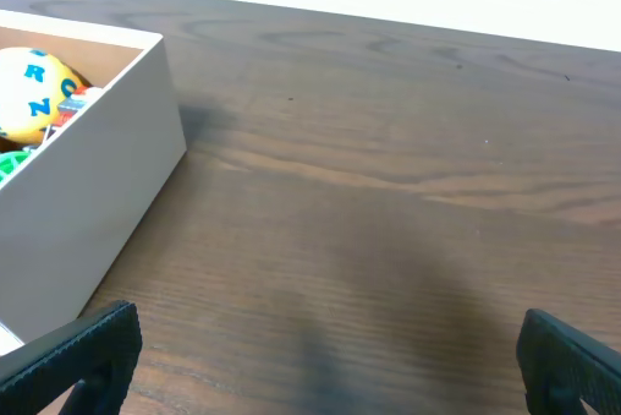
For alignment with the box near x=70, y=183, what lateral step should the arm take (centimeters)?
13.1 cm to the left.

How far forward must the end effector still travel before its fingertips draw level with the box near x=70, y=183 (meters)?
0.114 m.

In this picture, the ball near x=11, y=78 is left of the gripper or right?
Left.

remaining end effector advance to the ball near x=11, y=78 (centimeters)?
18.5 cm.

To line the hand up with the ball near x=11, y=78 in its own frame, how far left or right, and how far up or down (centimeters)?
20.0 cm to the left, then 3.3 cm up.

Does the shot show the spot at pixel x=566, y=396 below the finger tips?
Yes.

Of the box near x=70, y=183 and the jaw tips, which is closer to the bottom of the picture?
The jaw tips.

